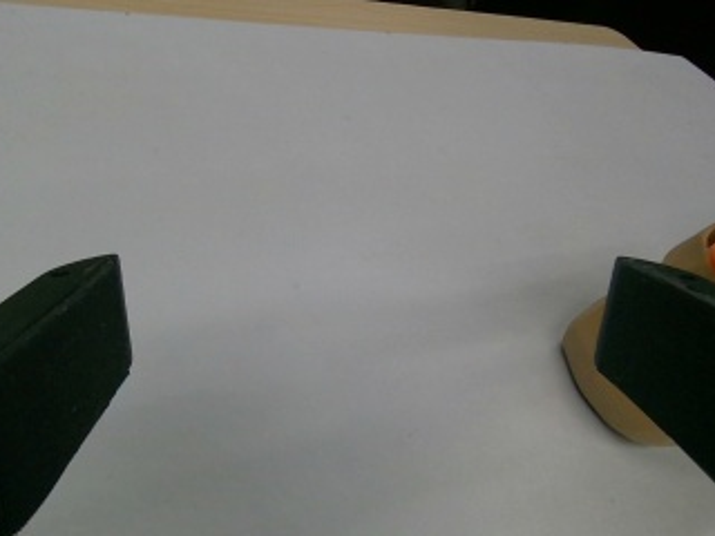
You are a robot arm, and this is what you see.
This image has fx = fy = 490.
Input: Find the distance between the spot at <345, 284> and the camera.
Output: approx. 22.8 cm
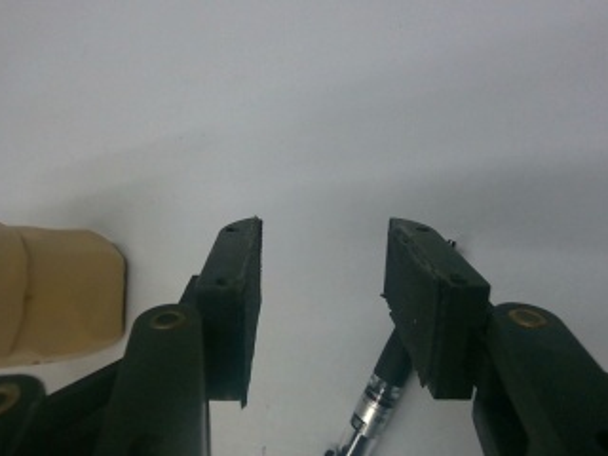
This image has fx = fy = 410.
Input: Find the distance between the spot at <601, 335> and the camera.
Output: approx. 12.8 cm
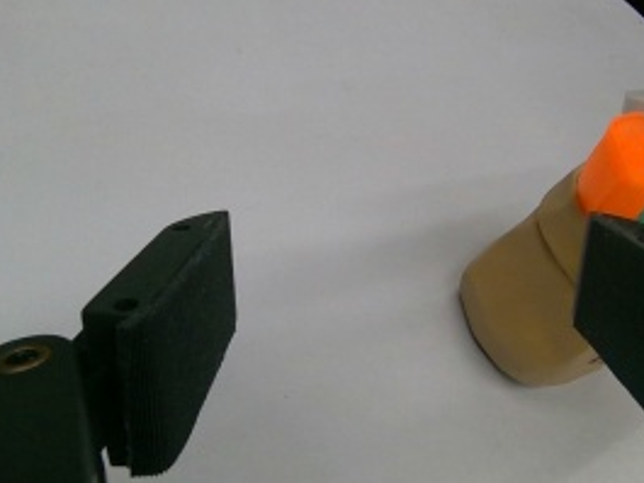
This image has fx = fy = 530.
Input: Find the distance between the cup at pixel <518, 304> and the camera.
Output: approx. 20.3 cm
